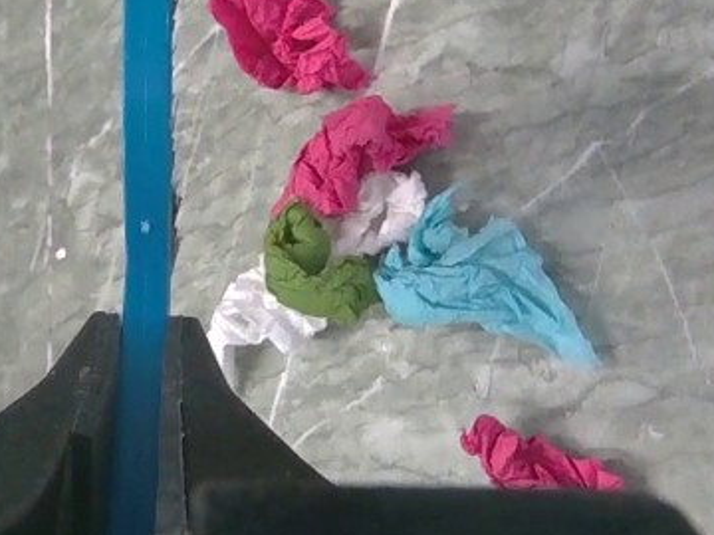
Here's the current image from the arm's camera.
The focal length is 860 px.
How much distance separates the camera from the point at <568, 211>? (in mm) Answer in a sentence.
The point at <568, 211> sits about 287 mm away.
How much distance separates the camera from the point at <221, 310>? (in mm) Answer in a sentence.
The point at <221, 310> sits about 343 mm away.
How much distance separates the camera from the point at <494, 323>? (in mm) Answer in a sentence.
The point at <494, 323> sits about 283 mm away.
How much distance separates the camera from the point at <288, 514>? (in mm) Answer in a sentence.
The point at <288, 514> sits about 34 mm away.
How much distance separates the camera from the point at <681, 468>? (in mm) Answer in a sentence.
The point at <681, 468> sits about 268 mm away.
